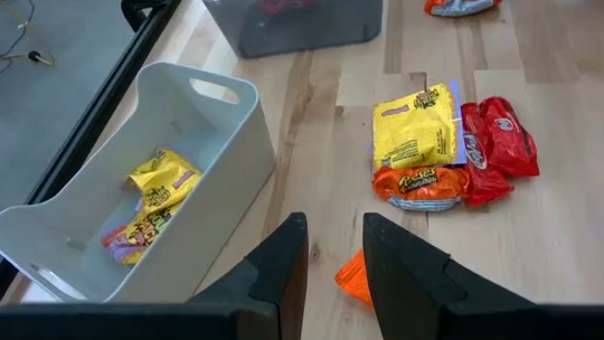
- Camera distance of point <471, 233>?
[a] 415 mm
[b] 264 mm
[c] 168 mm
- [b]
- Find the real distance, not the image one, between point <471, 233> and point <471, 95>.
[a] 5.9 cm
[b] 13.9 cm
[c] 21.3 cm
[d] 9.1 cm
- [b]
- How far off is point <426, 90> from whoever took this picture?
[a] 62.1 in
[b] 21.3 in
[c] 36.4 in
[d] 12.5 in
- [d]
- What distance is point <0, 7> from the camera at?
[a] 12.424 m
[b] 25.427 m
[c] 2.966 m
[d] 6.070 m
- [c]
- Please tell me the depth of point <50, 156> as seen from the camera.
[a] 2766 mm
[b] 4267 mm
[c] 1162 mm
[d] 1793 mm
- [d]
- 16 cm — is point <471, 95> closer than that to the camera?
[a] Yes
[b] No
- [b]
